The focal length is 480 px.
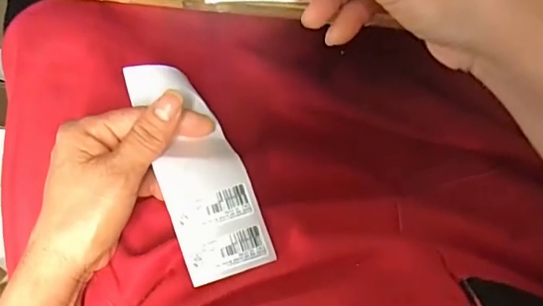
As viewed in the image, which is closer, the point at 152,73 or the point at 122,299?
the point at 122,299

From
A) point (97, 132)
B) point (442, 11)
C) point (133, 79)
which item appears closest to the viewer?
point (442, 11)

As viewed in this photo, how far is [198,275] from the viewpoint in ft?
0.889

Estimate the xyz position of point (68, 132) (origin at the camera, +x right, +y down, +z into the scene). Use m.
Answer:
(-0.118, -0.012, 0.266)

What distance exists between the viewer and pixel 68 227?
9.74 inches

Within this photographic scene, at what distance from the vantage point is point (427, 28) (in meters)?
0.238

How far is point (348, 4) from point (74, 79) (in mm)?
197

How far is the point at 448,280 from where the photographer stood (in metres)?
0.251

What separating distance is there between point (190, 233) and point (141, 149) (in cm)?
5.6

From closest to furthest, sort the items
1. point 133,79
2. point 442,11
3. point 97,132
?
1. point 442,11
2. point 97,132
3. point 133,79

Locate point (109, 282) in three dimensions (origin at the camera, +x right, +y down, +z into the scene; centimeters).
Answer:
(-10.5, 8.3, 29.2)

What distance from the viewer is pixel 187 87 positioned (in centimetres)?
32.3

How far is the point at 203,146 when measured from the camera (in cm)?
29.9

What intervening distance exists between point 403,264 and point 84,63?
0.256 meters

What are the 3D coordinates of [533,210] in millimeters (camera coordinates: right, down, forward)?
(153, 36, 311)

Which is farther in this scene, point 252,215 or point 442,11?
point 252,215

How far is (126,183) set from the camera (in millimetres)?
257

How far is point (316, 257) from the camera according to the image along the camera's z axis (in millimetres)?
261

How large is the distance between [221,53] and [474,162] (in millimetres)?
220

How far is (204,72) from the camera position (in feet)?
1.352

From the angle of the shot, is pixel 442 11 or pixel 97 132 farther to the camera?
pixel 97 132

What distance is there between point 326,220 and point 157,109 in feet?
0.390

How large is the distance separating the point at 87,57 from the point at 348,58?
22.5 cm
